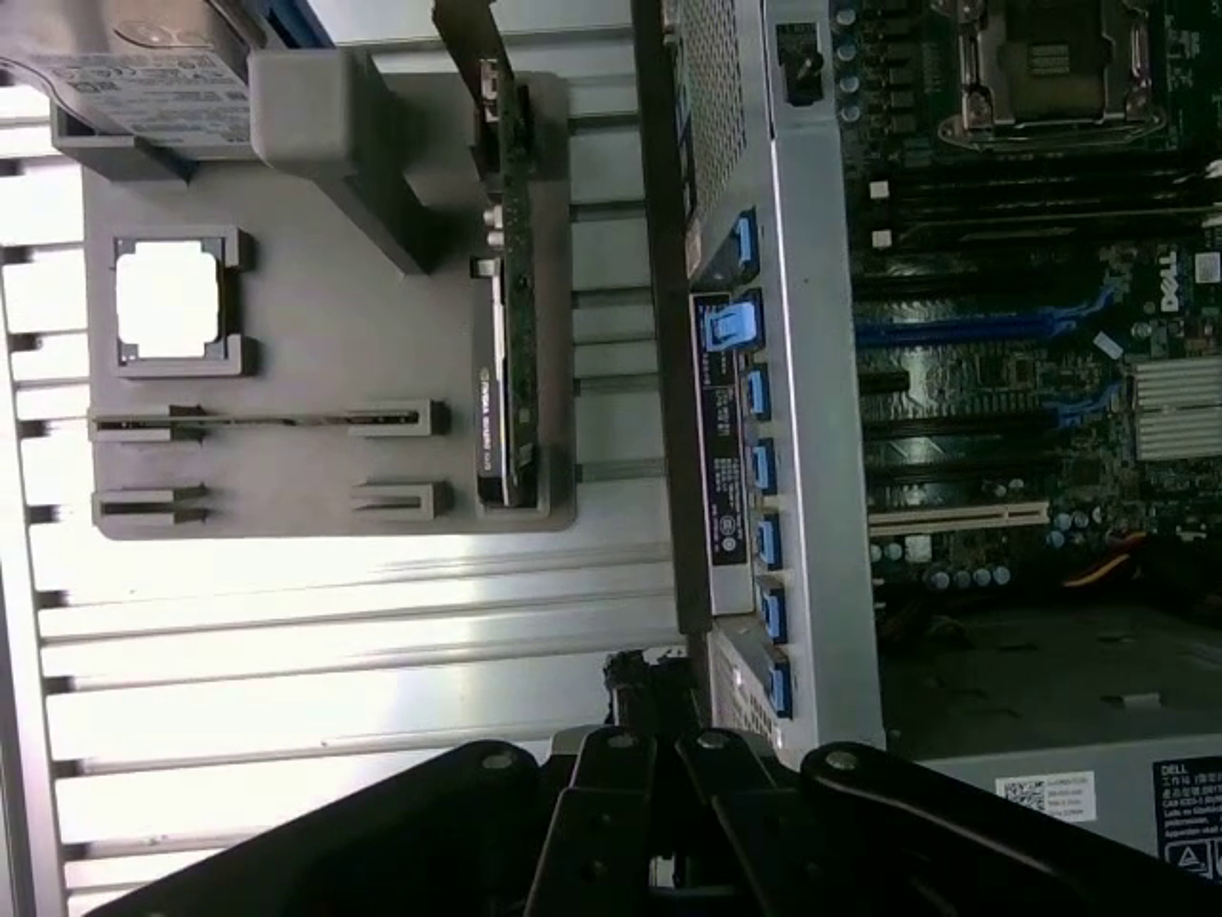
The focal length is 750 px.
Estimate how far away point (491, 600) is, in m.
0.350
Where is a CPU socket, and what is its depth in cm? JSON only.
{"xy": [1054, 71], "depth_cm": 32.4}
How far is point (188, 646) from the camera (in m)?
0.349
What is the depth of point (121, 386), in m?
0.336
